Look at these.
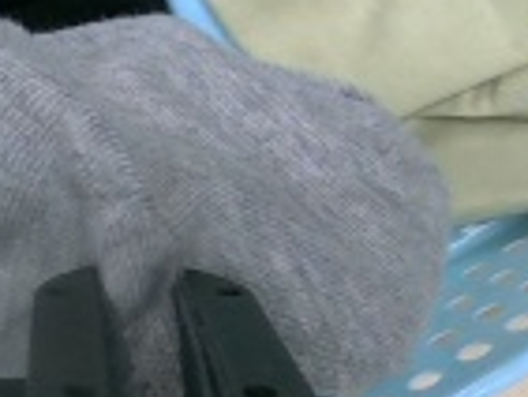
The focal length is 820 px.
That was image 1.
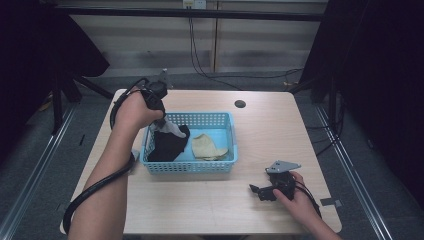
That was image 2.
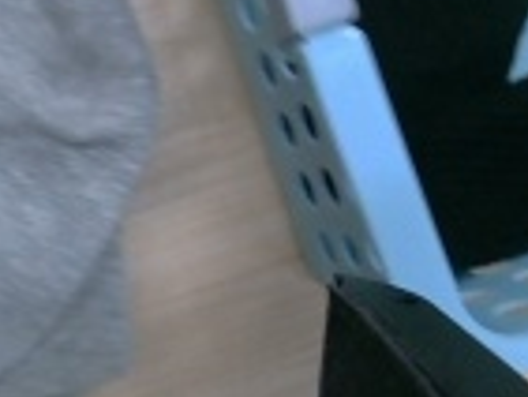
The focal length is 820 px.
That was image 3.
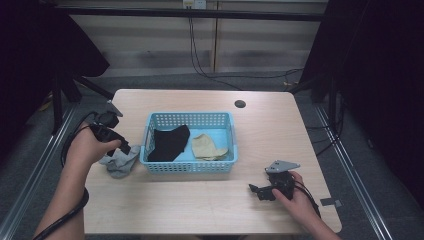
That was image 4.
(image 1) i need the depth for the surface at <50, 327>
3.4 in
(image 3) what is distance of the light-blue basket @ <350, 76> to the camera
5.7 in
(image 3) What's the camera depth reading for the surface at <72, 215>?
8.1 in
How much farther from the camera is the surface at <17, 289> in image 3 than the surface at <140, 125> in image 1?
3.5 in
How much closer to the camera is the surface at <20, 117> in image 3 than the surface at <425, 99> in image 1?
3.0 in
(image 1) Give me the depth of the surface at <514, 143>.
11.1 in
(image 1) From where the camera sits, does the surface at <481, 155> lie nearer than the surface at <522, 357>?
No
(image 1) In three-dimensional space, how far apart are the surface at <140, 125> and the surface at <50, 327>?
1.3 in
